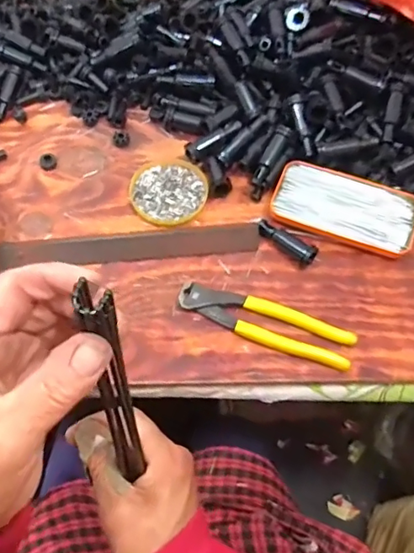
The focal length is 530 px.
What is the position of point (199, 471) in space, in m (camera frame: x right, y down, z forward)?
(-0.010, 0.240, 0.640)

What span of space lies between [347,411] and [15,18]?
1.000 metres

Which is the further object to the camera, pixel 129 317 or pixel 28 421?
pixel 129 317

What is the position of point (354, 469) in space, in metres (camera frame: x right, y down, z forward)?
(0.321, 0.424, 1.177)

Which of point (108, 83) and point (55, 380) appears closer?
point (55, 380)

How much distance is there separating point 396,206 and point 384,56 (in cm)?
19.0

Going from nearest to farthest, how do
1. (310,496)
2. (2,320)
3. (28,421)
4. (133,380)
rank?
1. (28,421)
2. (2,320)
3. (133,380)
4. (310,496)

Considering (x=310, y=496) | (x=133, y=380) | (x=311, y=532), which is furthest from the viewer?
(x=310, y=496)

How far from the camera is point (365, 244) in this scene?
554 millimetres

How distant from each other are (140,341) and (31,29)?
0.441 meters

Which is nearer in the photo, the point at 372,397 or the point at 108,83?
the point at 372,397

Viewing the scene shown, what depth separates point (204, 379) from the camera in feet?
1.603

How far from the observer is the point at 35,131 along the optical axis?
2.058 feet

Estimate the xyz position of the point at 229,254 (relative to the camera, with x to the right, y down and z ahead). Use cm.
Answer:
(2.2, -2.2, 55.1)

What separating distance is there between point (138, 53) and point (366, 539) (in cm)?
101.8

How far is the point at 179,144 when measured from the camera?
2.053 ft

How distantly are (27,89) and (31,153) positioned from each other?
94 millimetres

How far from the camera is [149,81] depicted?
635 millimetres

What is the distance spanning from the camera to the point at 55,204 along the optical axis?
577 millimetres

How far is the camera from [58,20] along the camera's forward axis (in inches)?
26.20

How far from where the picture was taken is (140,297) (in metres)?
0.526

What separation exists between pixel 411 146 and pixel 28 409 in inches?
21.05

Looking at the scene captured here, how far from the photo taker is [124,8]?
70.3 cm
